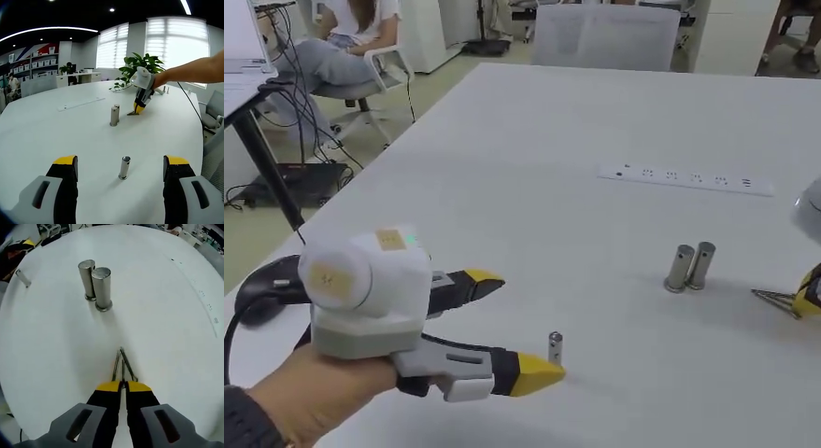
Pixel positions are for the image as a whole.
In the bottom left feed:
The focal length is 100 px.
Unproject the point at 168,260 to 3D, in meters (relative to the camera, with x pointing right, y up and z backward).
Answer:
(0.162, 0.230, -0.194)

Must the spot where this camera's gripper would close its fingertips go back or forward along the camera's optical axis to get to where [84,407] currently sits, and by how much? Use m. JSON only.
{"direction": "back", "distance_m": 0.070}

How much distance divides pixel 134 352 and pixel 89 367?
6.4 cm

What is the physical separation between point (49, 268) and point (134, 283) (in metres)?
0.222

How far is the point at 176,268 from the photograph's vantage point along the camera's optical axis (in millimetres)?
185

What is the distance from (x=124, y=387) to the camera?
115 mm

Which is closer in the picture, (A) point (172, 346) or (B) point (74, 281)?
(A) point (172, 346)

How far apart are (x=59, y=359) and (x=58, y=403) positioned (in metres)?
0.071

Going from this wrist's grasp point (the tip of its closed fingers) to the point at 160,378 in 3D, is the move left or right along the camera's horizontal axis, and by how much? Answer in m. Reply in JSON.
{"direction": "right", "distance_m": 0.055}

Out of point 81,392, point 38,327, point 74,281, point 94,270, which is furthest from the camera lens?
point 74,281

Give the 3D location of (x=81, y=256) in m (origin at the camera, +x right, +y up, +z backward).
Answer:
(-0.080, 0.198, -0.182)

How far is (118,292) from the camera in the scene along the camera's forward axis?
15.2 centimetres

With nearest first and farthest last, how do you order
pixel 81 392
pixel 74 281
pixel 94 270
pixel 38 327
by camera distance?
pixel 94 270 < pixel 81 392 < pixel 38 327 < pixel 74 281

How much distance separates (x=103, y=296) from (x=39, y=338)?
12.2 cm

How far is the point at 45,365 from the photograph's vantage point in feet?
0.401

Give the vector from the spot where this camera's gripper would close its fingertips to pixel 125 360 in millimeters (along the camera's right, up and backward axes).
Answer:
(4, 32, -3)

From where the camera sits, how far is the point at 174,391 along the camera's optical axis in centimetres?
11.5

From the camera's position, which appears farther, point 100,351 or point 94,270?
point 100,351

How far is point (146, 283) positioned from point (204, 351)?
0.591 ft

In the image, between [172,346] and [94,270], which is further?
[172,346]

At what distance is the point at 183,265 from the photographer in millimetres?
196

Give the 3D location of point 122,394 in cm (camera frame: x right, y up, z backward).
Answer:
(1.3, -7.8, -11.6)

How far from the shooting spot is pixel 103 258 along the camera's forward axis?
17.8 cm

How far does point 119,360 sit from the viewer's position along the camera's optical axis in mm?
127

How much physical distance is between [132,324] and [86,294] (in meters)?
0.086

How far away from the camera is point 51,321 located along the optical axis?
0.139 m

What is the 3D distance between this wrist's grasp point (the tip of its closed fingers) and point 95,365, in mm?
43
